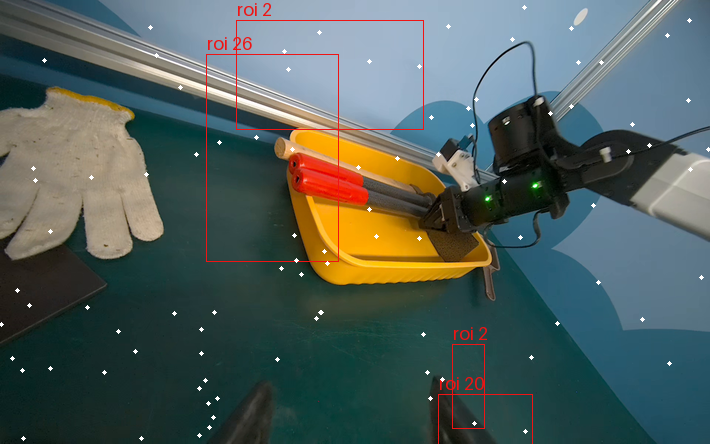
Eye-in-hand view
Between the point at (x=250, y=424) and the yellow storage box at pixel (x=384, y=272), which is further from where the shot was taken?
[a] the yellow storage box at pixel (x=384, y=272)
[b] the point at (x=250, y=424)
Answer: a
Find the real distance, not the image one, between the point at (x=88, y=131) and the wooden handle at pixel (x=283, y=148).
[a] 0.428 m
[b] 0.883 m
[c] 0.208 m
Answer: c
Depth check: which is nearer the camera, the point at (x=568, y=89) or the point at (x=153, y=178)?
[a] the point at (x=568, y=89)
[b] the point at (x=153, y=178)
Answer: b
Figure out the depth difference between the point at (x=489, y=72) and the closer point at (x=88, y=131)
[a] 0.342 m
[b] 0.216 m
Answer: b
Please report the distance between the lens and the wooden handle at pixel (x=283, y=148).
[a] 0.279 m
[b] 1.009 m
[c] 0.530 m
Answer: a
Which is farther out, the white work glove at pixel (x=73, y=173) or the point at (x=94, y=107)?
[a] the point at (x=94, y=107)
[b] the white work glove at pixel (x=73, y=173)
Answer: a
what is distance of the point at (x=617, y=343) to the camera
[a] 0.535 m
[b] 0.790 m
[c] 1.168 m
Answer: a
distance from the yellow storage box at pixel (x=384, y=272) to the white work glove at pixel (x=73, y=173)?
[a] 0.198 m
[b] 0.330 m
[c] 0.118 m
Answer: b
